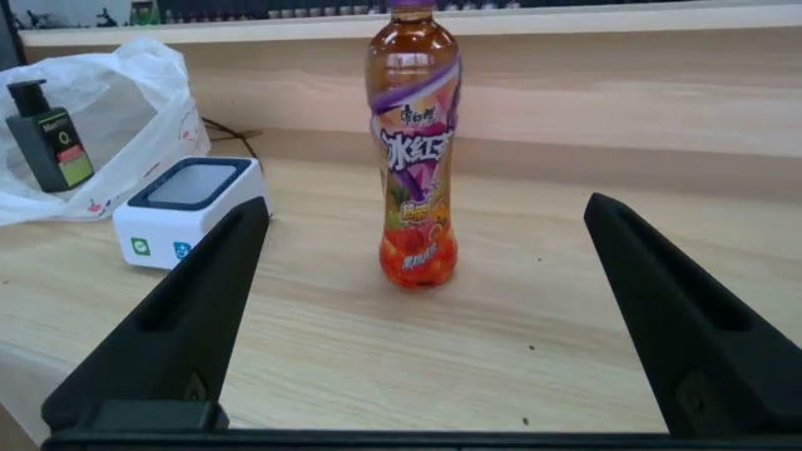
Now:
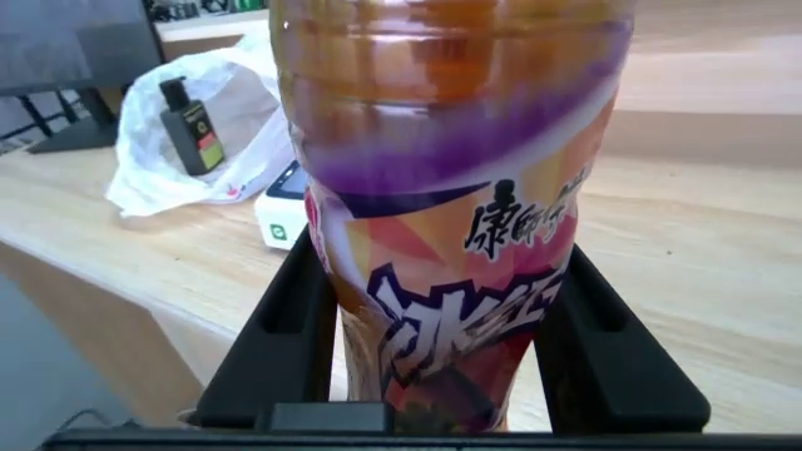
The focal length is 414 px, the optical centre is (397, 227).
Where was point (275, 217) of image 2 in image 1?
[136, 229]
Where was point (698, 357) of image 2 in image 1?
[563, 352]
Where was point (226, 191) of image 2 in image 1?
[86, 206]
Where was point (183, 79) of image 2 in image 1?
[43, 83]
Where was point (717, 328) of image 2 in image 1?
[579, 325]
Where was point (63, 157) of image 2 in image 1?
out of view
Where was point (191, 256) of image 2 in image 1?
[26, 278]
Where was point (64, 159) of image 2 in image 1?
out of view
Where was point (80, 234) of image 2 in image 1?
out of view
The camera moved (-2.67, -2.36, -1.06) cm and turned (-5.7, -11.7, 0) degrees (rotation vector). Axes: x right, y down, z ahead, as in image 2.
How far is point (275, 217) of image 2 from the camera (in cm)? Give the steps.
In image 1: (136, 229)
Lens distortion: small
Without the rotation = (136, 229) rotated by (5.7, 11.7, 0) degrees = (241, 189)
Disparity in x = 241 − 275 = -34 px
Pixels from centre = 241 − 397 = -156 px
Depth = (focal length × move right − pixels from centre × move ahead) / disparity = (414 × (-2.67) − (-156) × (-1.06)) / (-34) = (-1105.38 − 165.36) / (-34) = -1270.74 / (-34) = 37.4 cm
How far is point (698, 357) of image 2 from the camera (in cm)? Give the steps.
In image 1: (563, 352)
Lens distortion: small
Without the rotation = (563, 352) rotated by (5.7, 11.7, 0) degrees = (665, 319)
Disparity in y = 319 − 357 = -38 px
Pixels from centre = 319 − 227 = 92 px
Depth = (focal length × move down − pixels from centre × move ahead) / disparity = (414 × (-2.36) − 92 × (-1.06)) / (-38) = (-977.04 − (-97.52)) / (-38) = -879.52 / (-38) = 23.1 cm
